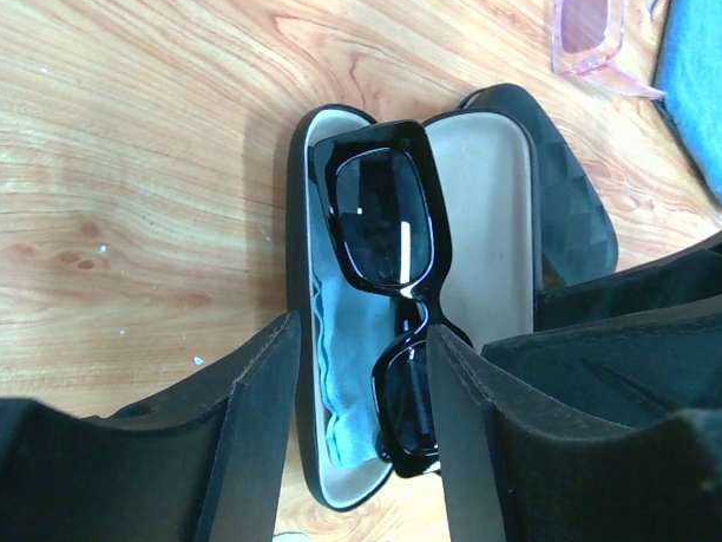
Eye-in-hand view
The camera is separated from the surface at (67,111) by 0.145 m.
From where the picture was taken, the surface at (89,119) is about 0.149 m away.
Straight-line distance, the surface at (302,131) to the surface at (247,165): 0.029 m.
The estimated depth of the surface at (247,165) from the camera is 0.181 m.
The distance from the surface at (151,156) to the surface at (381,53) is 0.121 m.
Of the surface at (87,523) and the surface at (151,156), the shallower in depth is the surface at (87,523).
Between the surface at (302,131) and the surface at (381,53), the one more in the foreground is the surface at (302,131).
